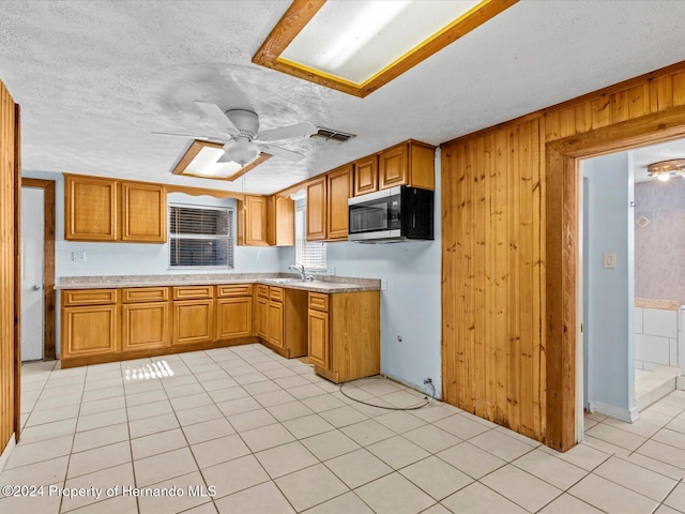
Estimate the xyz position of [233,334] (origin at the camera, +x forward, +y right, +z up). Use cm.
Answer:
(533, -155, -111)

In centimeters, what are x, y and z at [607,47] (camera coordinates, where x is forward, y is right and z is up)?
(180, 128, 101)

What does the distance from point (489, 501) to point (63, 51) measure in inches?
125

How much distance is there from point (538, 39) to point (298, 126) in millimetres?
1366

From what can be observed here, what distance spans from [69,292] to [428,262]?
402 cm

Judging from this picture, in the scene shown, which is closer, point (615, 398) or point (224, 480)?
point (224, 480)

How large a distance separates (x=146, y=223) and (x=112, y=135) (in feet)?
6.67

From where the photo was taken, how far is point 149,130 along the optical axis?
303 centimetres

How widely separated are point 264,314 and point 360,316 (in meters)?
1.85

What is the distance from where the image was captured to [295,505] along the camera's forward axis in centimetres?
189

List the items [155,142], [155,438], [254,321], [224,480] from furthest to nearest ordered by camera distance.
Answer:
[254,321], [155,142], [155,438], [224,480]

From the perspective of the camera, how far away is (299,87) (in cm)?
223

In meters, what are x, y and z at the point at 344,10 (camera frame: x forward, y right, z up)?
(1.62, 0.01, 1.07)

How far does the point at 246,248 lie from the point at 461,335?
13.0 ft

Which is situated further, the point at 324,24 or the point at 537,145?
the point at 537,145

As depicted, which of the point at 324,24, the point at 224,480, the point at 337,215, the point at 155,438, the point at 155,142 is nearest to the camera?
the point at 324,24

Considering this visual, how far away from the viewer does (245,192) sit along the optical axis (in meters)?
5.71

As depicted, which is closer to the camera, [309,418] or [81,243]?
[309,418]

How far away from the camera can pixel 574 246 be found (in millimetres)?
2508

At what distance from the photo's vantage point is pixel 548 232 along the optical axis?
2.53 meters

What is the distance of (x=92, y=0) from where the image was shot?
1.50 m

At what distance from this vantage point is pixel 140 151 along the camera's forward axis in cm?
361

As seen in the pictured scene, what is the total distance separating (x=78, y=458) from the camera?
2.33 meters
